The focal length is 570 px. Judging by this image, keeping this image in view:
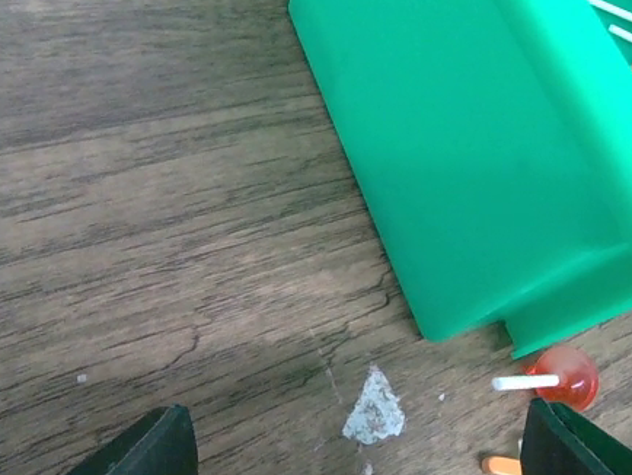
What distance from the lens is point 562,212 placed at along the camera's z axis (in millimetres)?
80

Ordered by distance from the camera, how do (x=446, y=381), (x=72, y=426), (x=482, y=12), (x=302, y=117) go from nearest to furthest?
(x=482, y=12)
(x=72, y=426)
(x=446, y=381)
(x=302, y=117)

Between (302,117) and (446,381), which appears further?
(302,117)

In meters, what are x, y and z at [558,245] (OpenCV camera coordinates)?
(0.036, 0.001, 0.083)

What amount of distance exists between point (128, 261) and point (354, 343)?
0.052 m

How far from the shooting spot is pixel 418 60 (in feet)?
0.341

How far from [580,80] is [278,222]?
8.3cm

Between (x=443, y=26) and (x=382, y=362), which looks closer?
(x=443, y=26)

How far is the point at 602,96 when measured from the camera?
0.210 ft

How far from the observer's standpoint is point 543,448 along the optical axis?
0.275 feet

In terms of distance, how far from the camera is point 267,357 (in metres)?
0.123

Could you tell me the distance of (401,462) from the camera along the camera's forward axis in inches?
4.73

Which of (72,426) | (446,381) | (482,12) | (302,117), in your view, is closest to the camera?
(482,12)

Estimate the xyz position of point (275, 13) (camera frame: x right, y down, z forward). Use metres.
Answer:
(-0.011, -0.064, 0.163)

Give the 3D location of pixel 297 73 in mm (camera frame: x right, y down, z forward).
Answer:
(-5, -45, 156)

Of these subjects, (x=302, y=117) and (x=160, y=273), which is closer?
(x=160, y=273)

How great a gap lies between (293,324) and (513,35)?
0.077 metres

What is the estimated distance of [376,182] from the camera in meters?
0.134

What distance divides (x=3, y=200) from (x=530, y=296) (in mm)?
109

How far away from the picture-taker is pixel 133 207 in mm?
129

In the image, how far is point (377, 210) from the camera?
137mm

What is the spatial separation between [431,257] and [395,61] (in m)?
0.040
